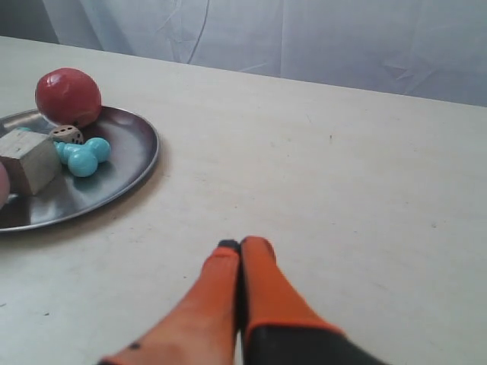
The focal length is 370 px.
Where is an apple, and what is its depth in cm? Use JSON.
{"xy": [68, 96], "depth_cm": 48.3}
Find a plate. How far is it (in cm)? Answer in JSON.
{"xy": [70, 197], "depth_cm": 41.0}
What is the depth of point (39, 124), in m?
0.53
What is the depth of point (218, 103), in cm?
60.2
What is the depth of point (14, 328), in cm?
28.9
